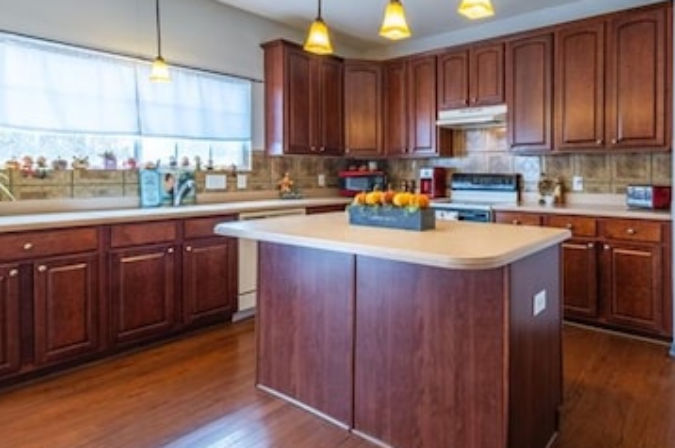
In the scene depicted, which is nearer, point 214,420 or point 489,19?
point 214,420

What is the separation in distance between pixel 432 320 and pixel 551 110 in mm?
2548

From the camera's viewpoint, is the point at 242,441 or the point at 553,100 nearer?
the point at 242,441

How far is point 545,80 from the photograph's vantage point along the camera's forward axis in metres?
3.38

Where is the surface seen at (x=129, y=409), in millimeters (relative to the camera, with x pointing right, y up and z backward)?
(-977, -909, -2631)

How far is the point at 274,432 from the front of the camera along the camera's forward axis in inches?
89.2

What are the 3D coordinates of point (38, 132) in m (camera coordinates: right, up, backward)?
(-1.92, 0.66, -3.47)

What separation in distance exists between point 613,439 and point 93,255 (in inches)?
122

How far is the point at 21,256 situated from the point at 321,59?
9.64ft

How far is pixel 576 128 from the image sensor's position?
3.22 meters

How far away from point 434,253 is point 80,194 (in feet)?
9.91

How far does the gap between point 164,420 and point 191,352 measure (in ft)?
2.85

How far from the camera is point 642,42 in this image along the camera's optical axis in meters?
2.73

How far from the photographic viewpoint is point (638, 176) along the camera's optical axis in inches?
126

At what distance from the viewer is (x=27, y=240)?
2.95 m

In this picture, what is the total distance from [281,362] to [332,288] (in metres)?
0.61

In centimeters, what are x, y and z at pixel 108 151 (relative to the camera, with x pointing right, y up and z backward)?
(-163, 58, -377)

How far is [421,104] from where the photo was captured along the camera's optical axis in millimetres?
4442

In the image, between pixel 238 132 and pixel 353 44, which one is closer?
pixel 238 132

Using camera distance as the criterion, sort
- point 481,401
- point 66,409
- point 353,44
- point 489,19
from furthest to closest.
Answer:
point 353,44, point 489,19, point 66,409, point 481,401

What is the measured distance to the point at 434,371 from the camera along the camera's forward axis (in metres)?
1.78

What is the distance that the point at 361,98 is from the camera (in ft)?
15.8

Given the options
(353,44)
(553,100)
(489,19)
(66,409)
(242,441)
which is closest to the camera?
(242,441)
